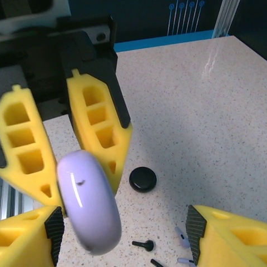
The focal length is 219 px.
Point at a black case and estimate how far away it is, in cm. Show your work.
Position in the image: (142, 179)
Edge pixels: (129, 180), (156, 180)
Apparent span = 156 − 129 = 27 px
Actual span ≈ 4.8 cm
Depth = focal length × actual span / apparent span = 219 × 4.8 / 27 = 38.9 cm
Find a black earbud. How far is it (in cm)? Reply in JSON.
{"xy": [143, 243], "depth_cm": 32.6}
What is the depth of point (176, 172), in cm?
41.3
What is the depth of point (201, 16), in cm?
77.5
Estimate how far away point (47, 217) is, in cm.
7.7
